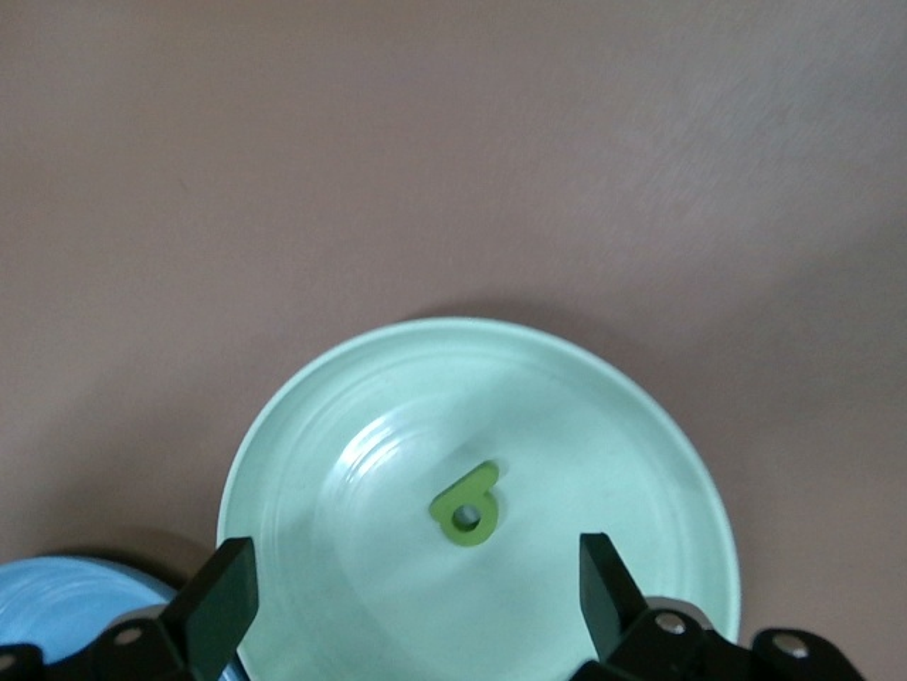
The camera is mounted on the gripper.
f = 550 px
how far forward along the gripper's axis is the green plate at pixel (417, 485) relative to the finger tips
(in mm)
Approx. 63 millimetres.

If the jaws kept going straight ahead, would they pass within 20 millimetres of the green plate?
yes

